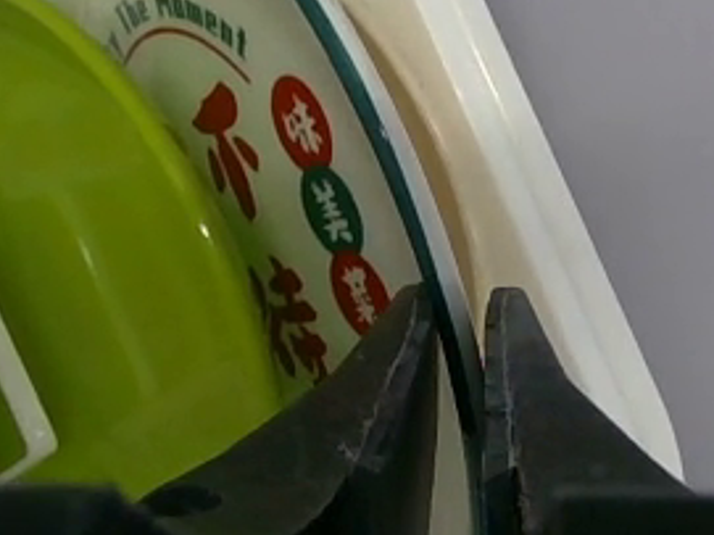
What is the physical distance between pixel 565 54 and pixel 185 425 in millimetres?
226

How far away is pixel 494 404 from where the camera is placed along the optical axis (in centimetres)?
10.2

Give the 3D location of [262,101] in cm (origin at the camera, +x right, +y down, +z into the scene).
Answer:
(-1.6, -3.0, 18.7)

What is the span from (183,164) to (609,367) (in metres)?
0.097

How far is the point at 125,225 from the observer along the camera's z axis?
206 mm

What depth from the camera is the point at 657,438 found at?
0.217 metres

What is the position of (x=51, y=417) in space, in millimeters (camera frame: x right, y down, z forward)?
(-69, 34, 254)

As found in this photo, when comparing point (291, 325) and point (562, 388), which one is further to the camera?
point (291, 325)

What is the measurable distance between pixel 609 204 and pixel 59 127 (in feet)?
0.745

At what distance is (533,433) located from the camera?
90 mm

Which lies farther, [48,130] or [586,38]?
[586,38]

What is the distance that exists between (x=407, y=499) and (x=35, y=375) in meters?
0.187

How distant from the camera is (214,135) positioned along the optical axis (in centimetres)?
20.5

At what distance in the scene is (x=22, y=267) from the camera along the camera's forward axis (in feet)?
0.799

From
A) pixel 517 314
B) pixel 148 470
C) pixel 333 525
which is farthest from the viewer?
pixel 148 470

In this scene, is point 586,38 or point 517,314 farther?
point 586,38

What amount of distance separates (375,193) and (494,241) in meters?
0.059

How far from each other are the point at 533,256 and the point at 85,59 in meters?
0.095

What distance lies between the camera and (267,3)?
17.0 centimetres

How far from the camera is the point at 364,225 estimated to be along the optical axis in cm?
17.6

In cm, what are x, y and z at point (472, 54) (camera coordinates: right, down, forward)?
(2.4, -4.4, 21.1)

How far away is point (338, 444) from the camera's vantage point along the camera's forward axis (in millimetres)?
90

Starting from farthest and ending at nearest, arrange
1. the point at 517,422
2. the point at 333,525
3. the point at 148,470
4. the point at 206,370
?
the point at 148,470, the point at 206,370, the point at 517,422, the point at 333,525
